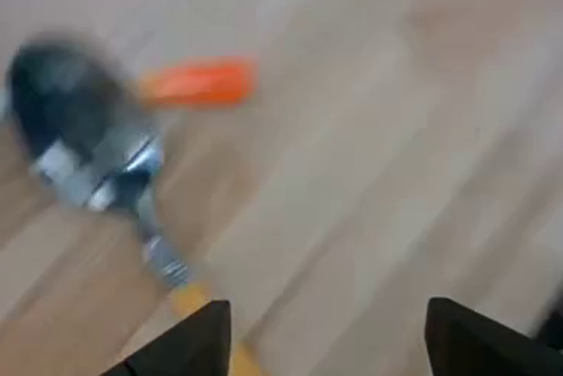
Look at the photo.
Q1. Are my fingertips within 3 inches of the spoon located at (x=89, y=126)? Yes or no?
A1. No

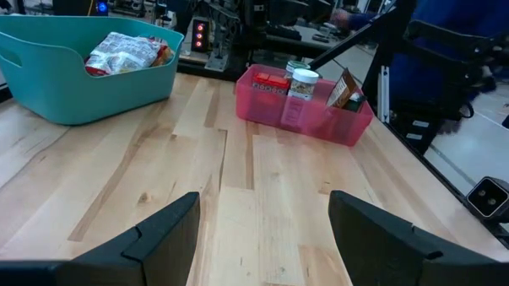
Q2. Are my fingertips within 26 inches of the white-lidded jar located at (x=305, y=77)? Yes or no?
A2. Yes

